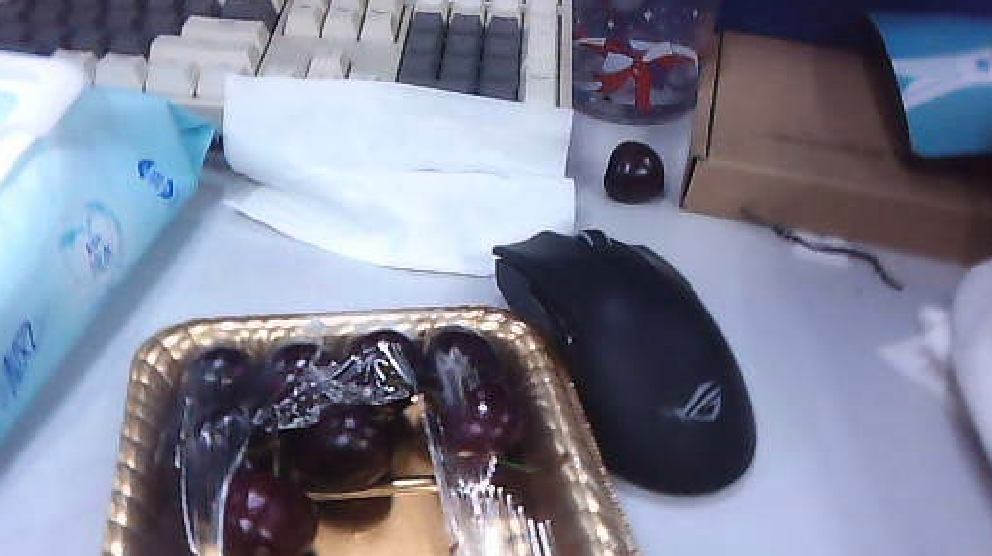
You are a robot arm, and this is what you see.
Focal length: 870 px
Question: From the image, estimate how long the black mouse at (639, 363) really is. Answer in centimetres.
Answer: 11.0 cm

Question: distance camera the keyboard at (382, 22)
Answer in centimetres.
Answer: 44.0 cm

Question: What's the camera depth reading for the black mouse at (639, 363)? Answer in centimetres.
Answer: 28.3 cm

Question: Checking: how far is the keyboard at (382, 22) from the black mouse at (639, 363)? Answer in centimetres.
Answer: 24.8 cm

